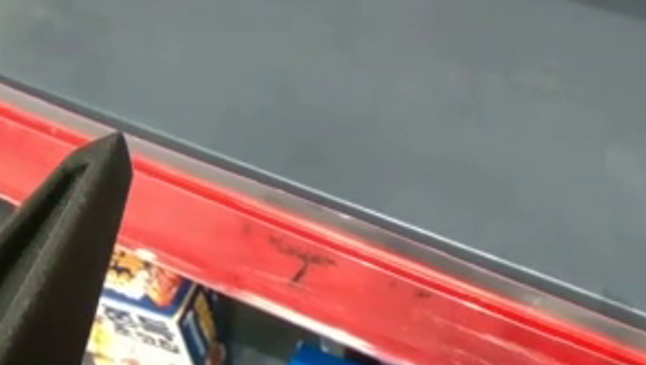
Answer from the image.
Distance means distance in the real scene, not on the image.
| distance from point (141, 216) to point (422, 249) | 114 mm |
| viewer distance to point (401, 271) | 243 mm |
| additional distance point (394, 80) beyond point (638, 258) | 59 mm |
| more remote of point (308, 91) and point (422, 249) | point (308, 91) |
| viewer distance to point (209, 245) | 278 mm |
| point (141, 216) distance from viewpoint | 286 mm |
